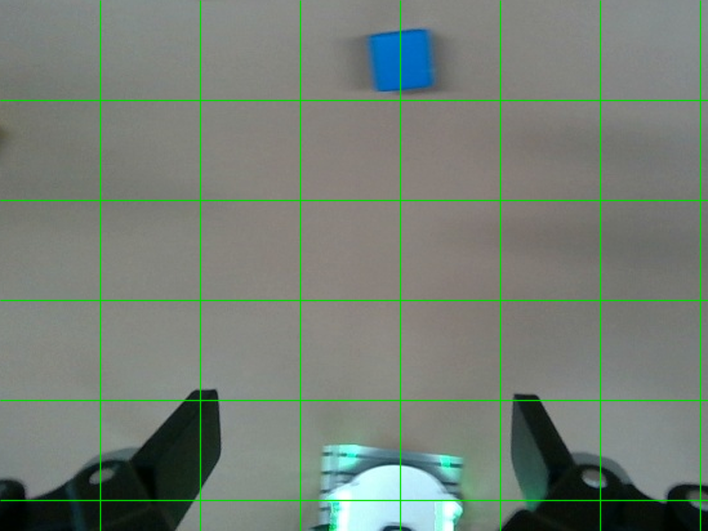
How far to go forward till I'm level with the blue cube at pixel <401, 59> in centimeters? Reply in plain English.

The blue cube at pixel <401, 59> is 29.9 cm ahead.

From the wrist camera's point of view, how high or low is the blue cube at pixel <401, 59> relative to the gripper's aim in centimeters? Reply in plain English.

A correction of 17.1 cm up.

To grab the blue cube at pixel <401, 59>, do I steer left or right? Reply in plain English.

Hmm, right.

